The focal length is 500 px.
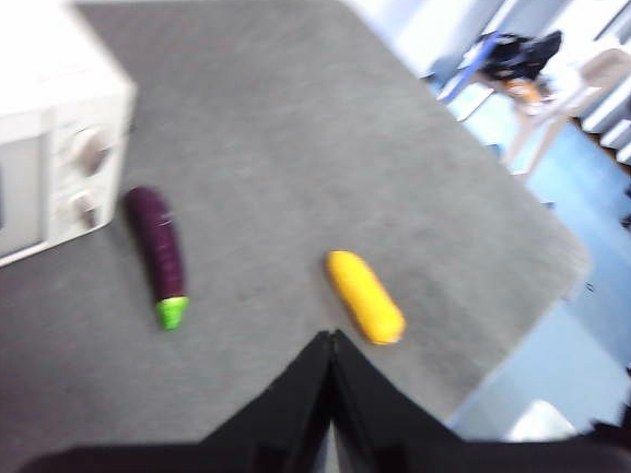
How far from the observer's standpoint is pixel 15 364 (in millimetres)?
431

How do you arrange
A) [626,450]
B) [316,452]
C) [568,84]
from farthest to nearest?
[568,84] → [626,450] → [316,452]

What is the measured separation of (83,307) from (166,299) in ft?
0.249

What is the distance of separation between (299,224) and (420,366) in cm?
23.8

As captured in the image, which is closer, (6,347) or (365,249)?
(6,347)

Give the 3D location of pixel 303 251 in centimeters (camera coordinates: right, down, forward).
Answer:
(-1.5, 2.0, 63.3)

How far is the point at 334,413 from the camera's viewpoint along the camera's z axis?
0.113 meters

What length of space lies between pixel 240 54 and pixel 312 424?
2.681 ft

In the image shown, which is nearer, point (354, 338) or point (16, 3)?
point (16, 3)

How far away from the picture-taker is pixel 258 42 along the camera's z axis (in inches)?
34.30

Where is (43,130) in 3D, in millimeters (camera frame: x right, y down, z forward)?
(-196, -76, 367)

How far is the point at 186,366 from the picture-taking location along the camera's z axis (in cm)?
48.6

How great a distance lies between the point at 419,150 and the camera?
2.868 feet

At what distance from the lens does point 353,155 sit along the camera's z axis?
0.791m

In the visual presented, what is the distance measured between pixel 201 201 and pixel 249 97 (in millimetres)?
234

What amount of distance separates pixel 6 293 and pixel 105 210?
0.114 m

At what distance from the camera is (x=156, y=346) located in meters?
0.486

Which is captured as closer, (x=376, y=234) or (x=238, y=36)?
(x=376, y=234)

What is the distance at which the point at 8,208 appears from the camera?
406 mm

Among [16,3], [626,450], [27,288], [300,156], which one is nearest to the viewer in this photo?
[16,3]

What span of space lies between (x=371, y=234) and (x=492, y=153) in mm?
407

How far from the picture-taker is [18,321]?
45.2 cm

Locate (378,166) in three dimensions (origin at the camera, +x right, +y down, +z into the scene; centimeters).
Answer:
(10.2, -11.3, 80.0)
